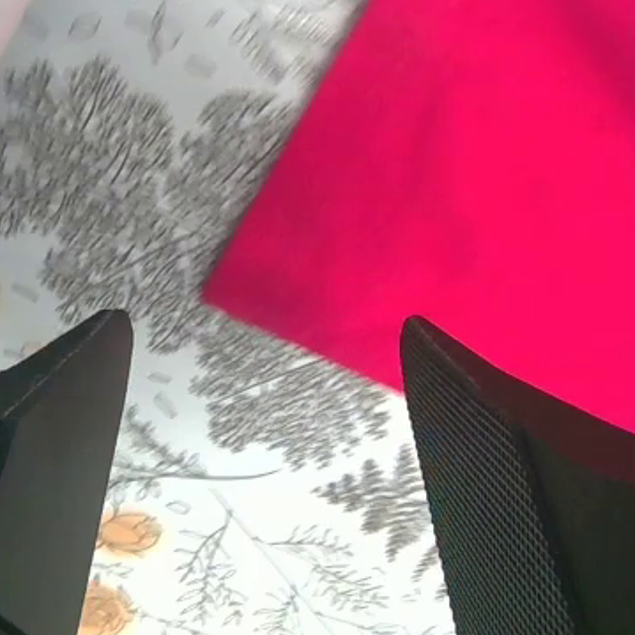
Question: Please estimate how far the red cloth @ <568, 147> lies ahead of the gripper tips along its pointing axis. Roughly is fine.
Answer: Something like 2 inches.

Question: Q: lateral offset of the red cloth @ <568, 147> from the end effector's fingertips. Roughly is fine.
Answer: It's 3 inches right.

